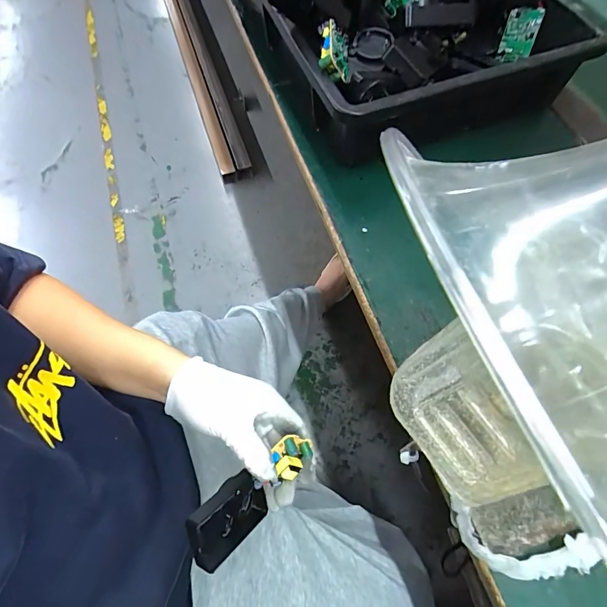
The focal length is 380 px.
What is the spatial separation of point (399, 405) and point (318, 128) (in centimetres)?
33.0

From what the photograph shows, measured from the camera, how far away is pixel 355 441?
0.952 metres

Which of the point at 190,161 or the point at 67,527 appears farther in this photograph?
the point at 190,161

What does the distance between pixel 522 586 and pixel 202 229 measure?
117.9cm

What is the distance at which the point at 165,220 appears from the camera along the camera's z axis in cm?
124.3

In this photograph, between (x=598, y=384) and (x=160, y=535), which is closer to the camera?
(x=598, y=384)

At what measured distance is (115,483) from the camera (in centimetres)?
32.3

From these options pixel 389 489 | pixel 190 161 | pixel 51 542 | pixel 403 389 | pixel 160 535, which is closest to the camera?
pixel 403 389

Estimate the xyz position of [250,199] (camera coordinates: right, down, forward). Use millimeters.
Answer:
(-183, -362, 1330)

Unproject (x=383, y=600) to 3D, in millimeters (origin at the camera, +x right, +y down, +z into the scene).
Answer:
(91, 339, 437)

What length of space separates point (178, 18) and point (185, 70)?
1.035 ft

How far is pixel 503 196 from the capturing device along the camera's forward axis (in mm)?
111

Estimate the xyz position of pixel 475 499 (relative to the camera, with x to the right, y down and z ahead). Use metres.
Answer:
(0.065, 0.074, 0.144)

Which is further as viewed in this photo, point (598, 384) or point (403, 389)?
point (403, 389)

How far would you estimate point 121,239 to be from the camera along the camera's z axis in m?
1.234

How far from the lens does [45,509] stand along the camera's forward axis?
0.797 ft

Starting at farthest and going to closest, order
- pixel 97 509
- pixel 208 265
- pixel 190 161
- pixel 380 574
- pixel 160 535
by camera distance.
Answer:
pixel 190 161 > pixel 208 265 > pixel 380 574 > pixel 160 535 > pixel 97 509

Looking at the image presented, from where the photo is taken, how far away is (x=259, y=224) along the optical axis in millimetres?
1333

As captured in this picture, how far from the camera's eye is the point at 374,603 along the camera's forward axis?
0.432 meters

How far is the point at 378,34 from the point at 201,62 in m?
1.459

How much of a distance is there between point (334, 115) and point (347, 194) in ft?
0.250

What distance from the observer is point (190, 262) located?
1204 mm

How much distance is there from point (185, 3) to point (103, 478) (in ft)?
6.736
